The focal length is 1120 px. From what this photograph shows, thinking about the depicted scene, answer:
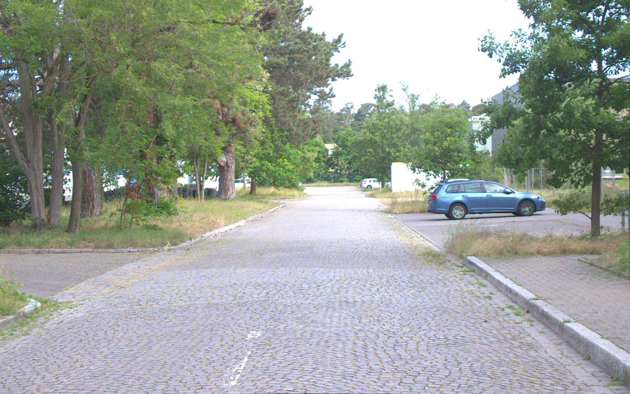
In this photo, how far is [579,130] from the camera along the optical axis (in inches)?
827

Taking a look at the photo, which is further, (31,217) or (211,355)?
(31,217)

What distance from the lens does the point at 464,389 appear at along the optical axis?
8291 mm

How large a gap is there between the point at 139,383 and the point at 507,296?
781 centimetres

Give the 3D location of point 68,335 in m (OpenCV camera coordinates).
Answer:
(-2.56, 1.47, 11.74)

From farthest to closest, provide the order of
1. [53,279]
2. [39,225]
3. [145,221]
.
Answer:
[145,221]
[39,225]
[53,279]

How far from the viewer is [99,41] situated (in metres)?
23.6

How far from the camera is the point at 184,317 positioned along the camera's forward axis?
502 inches

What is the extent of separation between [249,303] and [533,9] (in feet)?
39.6

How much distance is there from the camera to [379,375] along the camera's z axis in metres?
8.78

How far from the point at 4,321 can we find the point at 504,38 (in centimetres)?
1314

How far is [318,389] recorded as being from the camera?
8.05 meters

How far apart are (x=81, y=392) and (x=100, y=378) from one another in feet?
1.49

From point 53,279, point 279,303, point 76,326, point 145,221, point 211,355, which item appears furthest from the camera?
point 145,221

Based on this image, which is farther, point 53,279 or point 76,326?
point 53,279

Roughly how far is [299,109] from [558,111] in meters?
36.6

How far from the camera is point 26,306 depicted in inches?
549

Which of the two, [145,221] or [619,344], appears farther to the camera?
[145,221]

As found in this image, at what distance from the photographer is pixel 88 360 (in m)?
9.81

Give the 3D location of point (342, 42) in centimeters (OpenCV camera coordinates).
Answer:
(171, -854, 6422)

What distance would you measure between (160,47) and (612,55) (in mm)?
9236

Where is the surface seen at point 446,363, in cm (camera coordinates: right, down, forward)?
(114, 144, 960)

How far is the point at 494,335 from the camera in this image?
11.5 meters
